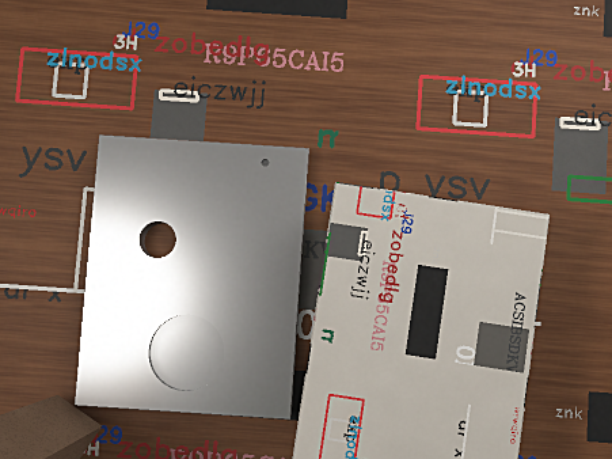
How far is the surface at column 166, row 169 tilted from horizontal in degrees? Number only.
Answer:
0
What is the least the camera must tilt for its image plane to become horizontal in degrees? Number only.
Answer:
7
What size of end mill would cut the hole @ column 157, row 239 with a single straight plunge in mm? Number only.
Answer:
23
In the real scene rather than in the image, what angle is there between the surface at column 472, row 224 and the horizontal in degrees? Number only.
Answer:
0
